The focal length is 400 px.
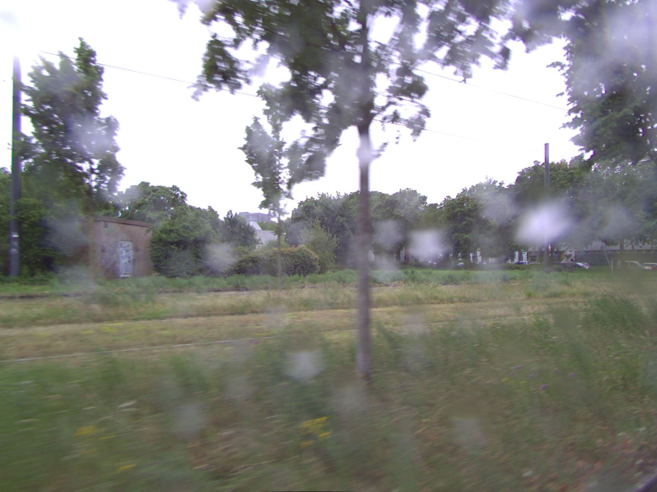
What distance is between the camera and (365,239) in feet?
11.9

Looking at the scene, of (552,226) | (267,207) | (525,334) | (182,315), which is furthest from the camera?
(552,226)

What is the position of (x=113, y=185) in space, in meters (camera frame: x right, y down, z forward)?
(-6.40, -1.74, 11.79)

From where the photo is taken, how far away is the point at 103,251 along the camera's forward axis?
21507 mm

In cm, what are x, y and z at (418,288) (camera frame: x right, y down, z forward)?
(341, 159, 1561)

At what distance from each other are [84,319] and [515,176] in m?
46.2

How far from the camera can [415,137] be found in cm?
372

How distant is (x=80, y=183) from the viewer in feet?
36.0

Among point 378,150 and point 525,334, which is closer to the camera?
point 378,150

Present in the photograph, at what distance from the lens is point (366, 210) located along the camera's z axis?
3.67 metres

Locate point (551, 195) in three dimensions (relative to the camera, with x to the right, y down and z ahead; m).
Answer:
(22.78, -4.99, 42.39)

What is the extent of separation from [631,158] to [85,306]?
12.2 metres

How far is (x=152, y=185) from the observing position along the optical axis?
3564 cm

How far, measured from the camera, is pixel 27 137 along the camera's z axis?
9.75 m

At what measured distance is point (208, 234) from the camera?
24.0 metres

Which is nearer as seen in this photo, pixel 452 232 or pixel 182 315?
pixel 182 315

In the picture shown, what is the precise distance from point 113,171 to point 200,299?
4235 mm

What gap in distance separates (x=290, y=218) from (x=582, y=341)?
44.7 m

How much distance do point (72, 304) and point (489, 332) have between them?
9.98 metres

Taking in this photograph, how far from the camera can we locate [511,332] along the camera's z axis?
6366 mm

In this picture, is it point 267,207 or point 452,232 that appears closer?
point 267,207

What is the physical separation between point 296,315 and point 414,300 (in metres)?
5.51

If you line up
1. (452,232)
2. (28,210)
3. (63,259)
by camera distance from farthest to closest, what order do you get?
(452,232) → (63,259) → (28,210)
